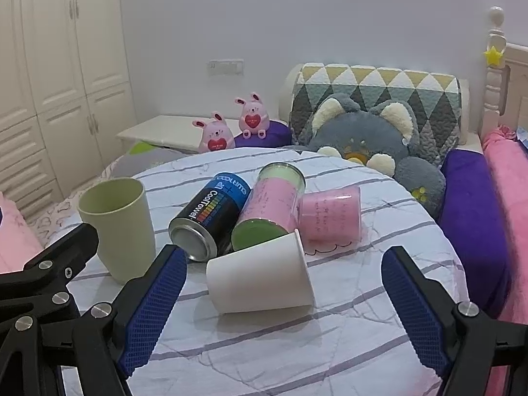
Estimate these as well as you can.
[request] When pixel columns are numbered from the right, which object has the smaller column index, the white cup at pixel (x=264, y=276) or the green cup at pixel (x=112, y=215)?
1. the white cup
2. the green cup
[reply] 1.
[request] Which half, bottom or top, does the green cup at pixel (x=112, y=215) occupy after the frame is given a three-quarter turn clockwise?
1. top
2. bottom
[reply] 2.
